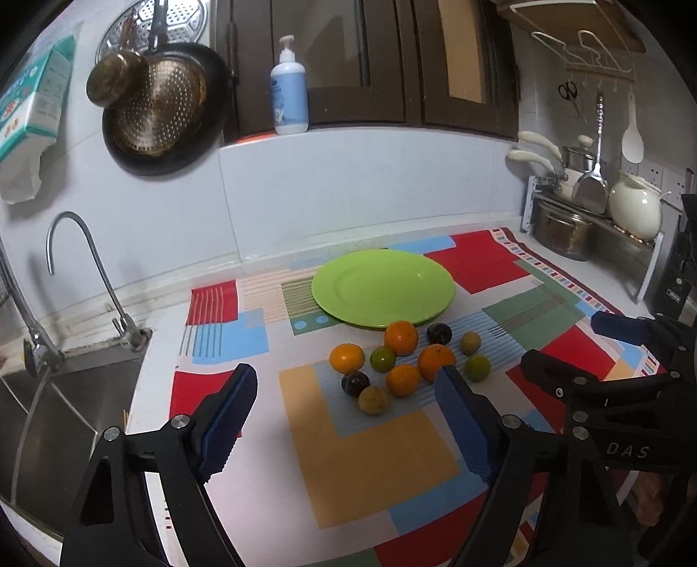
Question: What distance is the green plate seen at x=384, y=288 from the camera at, in cm?
Answer: 41.9 cm from the camera.

Question: Between pixel x=161, y=327 and the colourful cloth seen at x=375, y=458, what's closest to the camera?
Answer: Should be the colourful cloth seen at x=375, y=458.

Question: Quick one: depth of pixel x=279, y=118, in cm?
Answer: 36.2 cm, roughly.

Question: Note to self: check how much farther pixel x=496, y=228 is from the camera than pixel x=247, y=203. [cm]
Answer: About 18.0 cm.

Question: Can you tell me whether pixel x=513, y=278 or pixel x=206, y=407 is closer to the camera?
Answer: The nearer one is pixel x=206, y=407.

Question: Depth to pixel x=438, y=159, please. [cm]
Answer: 47.1 cm, roughly.

Question: distance the colourful cloth seen at x=375, y=458 and the green plate seen at x=384, y=288
[cm]
Answer: About 26.8 cm.

